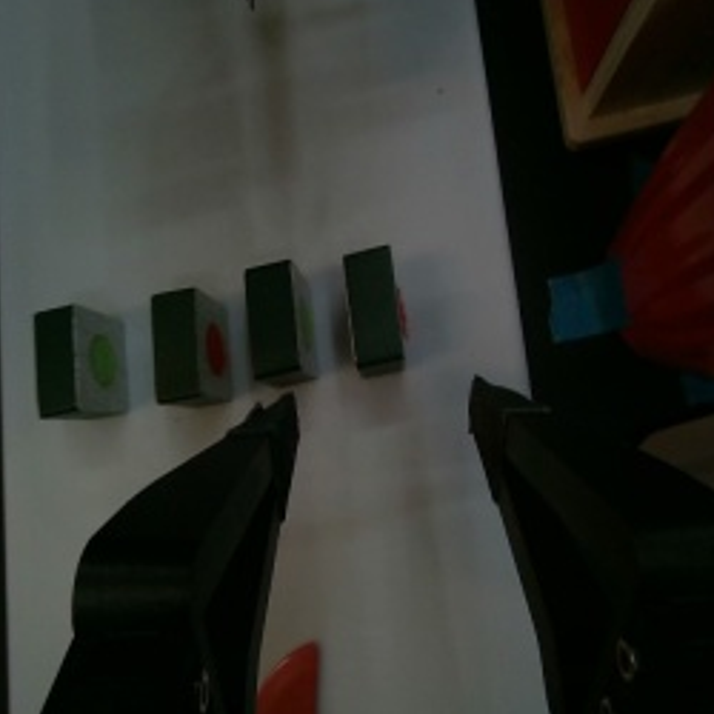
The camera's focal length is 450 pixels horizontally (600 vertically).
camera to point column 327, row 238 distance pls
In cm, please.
Roughly 22.9 cm.

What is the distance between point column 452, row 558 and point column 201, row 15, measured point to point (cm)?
Roughly 25.5 cm.

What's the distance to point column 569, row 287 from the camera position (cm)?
Roughly 21.3 cm.

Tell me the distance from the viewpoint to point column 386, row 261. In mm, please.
Roughly 189 mm.

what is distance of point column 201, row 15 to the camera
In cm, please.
Roughly 25.0 cm.

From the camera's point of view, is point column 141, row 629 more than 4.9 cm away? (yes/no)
Yes.

